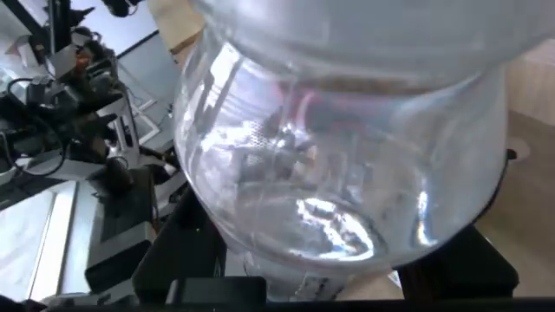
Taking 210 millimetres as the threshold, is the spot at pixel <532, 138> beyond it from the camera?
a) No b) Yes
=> b
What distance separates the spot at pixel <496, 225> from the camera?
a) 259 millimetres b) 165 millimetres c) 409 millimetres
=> c
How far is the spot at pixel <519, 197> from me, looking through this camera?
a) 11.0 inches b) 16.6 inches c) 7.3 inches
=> b
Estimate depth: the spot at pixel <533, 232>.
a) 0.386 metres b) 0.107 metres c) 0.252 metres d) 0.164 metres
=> a
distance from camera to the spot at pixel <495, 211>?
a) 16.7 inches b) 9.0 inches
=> a
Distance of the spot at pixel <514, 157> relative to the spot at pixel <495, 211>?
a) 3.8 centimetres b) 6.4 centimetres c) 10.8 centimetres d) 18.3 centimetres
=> c
